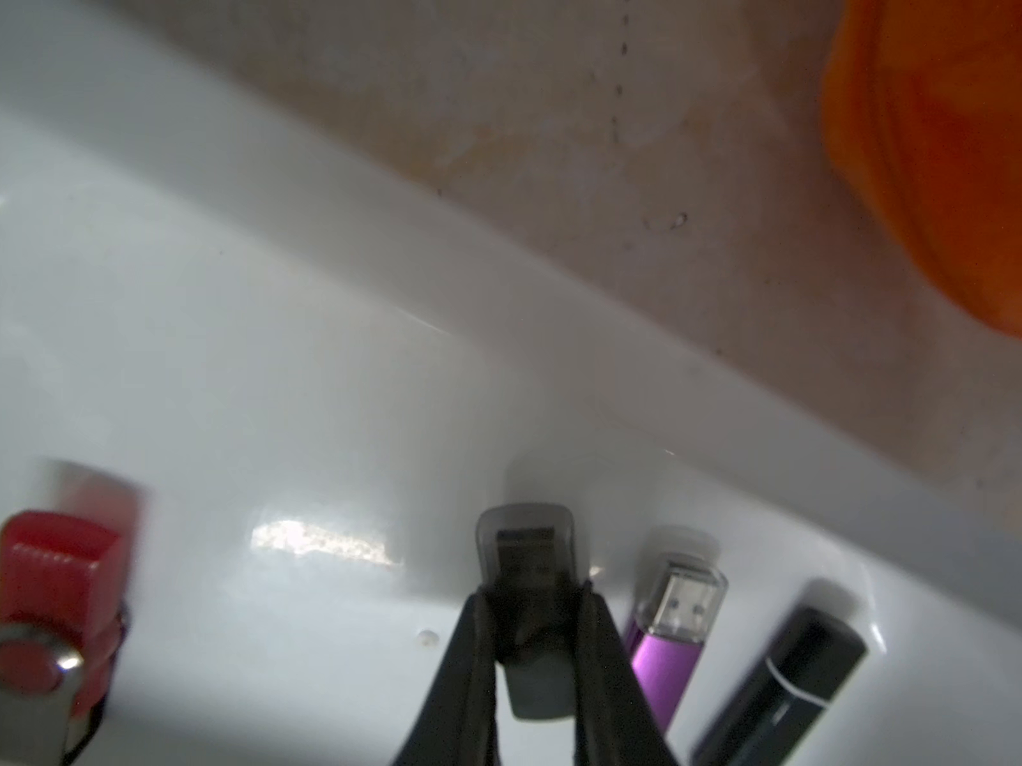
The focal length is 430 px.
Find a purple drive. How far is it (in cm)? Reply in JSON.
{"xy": [676, 610], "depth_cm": 10.2}
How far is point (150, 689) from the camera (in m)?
0.10
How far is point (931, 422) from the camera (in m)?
0.10
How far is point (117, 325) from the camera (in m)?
0.08
